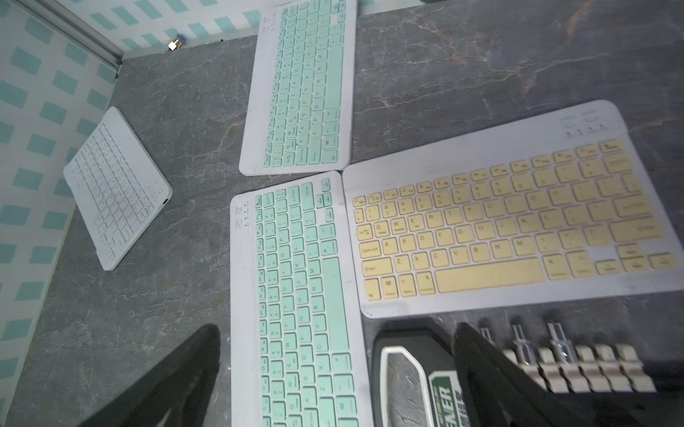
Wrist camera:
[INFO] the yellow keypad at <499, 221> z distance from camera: 21.7cm
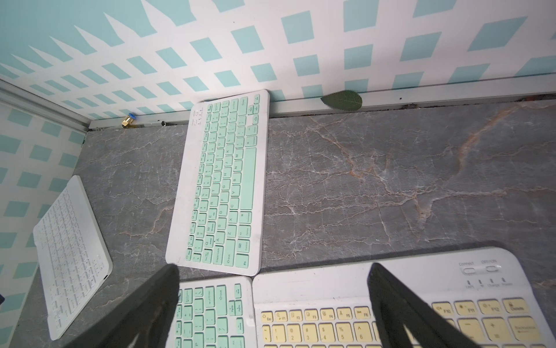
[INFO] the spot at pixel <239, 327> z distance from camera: 22.7cm
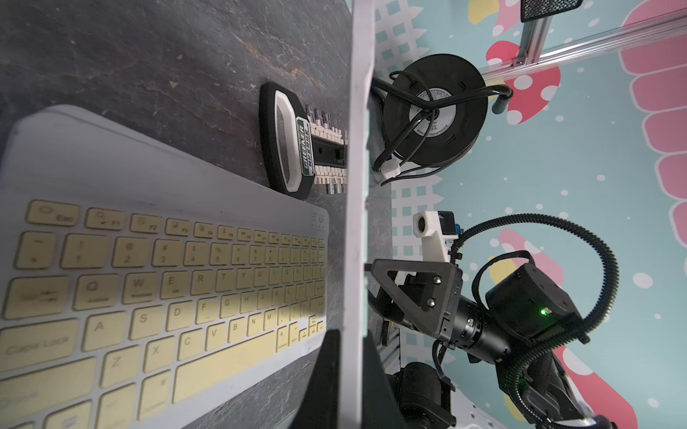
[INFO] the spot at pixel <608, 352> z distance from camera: 53.3cm
